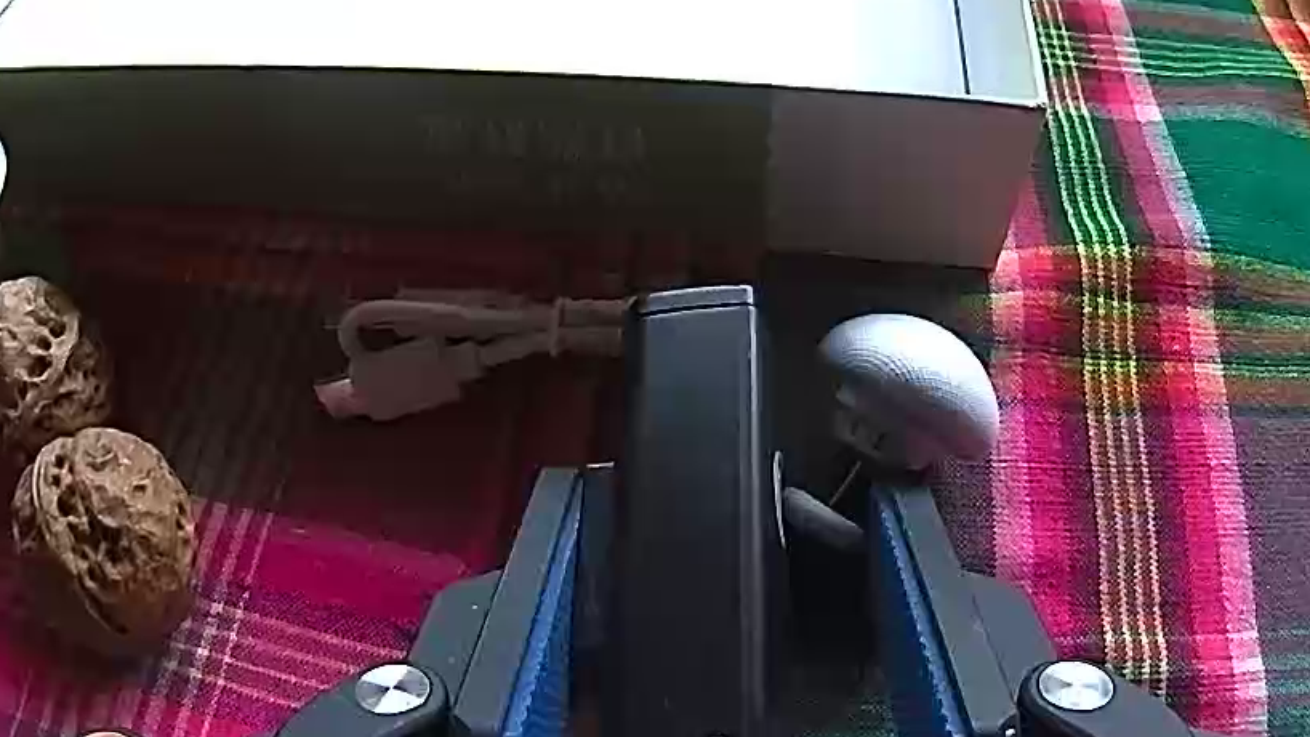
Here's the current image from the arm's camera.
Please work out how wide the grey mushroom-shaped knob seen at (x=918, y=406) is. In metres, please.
0.018 m
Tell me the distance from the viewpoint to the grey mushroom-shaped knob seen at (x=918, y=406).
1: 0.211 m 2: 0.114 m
2
